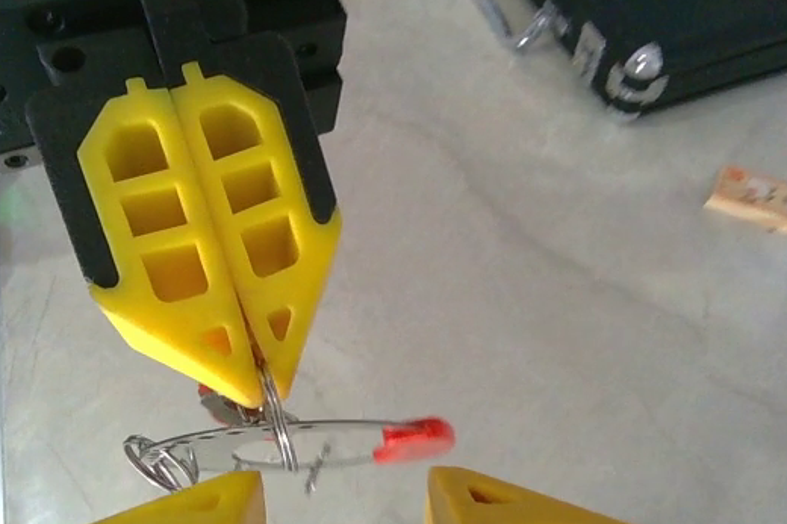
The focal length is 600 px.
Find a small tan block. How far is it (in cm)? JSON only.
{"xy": [786, 208], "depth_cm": 38.1}
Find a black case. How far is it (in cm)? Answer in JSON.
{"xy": [671, 8], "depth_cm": 40.2}
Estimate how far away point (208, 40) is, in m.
0.114
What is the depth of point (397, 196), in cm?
43.4
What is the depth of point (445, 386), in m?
0.364
